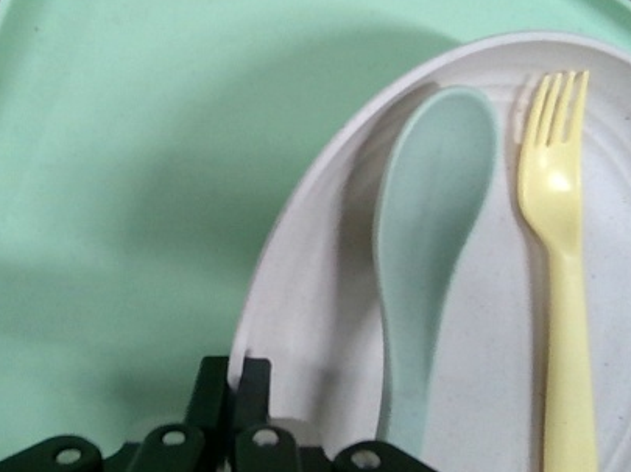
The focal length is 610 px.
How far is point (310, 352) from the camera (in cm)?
18.4
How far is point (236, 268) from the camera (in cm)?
20.6
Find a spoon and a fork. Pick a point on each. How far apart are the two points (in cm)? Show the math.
Spoon: at (440, 170), depth: about 18.2 cm
Fork: at (550, 190), depth: about 19.9 cm
Gap across the image: about 4.2 cm
Depth gap = 19.9 - 18.2 = 1.7 cm
Straight-line distance = sqrt(gap across the image^2 + depth gap^2) = sqrt(4.2^2 + 1.7^2) = 4.5 cm
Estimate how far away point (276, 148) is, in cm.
20.3
